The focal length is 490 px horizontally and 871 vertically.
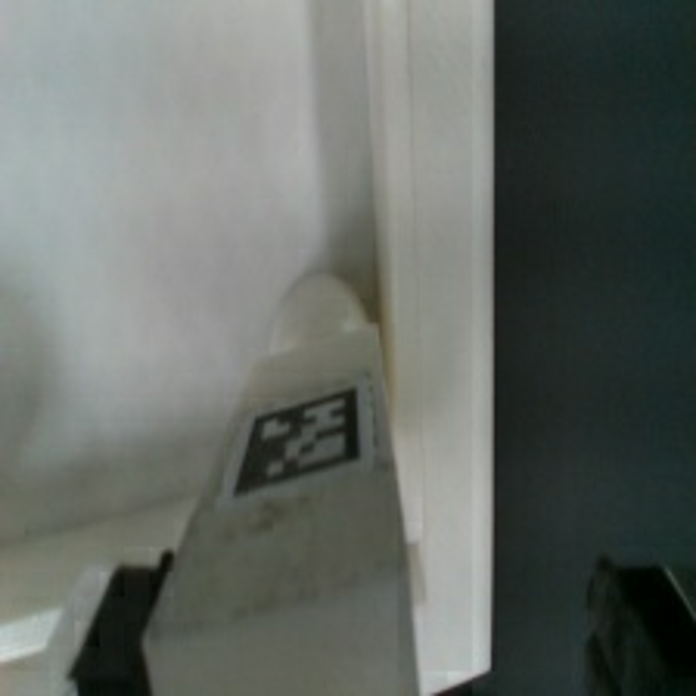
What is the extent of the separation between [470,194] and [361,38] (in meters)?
0.040

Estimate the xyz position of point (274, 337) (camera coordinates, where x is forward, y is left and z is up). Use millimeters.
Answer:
(142, 23, 1)

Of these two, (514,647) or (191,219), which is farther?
(514,647)

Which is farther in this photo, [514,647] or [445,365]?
[514,647]

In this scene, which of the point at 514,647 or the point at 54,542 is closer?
the point at 54,542

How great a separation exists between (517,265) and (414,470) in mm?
53

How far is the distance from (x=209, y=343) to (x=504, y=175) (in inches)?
3.67

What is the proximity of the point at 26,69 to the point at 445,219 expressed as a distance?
0.109 metres

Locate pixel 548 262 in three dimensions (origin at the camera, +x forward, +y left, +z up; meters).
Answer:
(0.157, -0.062, 0.014)

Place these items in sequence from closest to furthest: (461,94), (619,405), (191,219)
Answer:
(461,94) < (191,219) < (619,405)

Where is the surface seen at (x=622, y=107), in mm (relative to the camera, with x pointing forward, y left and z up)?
(151, -83, 40)

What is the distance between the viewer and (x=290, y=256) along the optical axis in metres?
0.143

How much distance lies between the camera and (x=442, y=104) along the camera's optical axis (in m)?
0.117

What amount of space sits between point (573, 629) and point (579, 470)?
3.8cm

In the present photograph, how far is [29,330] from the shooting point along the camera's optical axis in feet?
0.450

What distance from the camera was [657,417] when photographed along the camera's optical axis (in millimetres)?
174

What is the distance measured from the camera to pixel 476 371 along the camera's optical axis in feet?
0.431

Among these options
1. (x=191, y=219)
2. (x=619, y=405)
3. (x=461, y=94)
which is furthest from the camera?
(x=619, y=405)

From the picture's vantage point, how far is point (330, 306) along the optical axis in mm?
136

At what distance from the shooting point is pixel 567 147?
15.1cm

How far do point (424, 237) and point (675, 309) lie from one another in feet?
0.334

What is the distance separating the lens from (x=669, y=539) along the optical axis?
185 millimetres

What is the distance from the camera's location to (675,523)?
184mm
